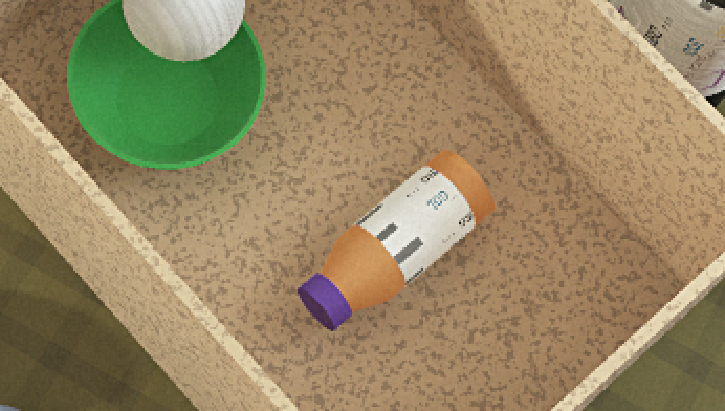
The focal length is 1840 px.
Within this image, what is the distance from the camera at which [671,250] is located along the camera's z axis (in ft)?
3.381

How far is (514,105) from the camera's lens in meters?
1.068

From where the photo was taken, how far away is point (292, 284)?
102.5 centimetres

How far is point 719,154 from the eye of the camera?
914 mm

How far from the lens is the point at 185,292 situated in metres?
0.844

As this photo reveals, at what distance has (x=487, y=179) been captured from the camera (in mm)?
1058

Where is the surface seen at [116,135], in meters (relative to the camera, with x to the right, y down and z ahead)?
(-0.138, -0.039, 1.031)

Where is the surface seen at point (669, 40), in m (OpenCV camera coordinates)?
(0.164, -0.088, 0.989)

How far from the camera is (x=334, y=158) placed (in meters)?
1.052

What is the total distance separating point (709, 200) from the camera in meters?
0.955

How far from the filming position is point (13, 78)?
1048 mm
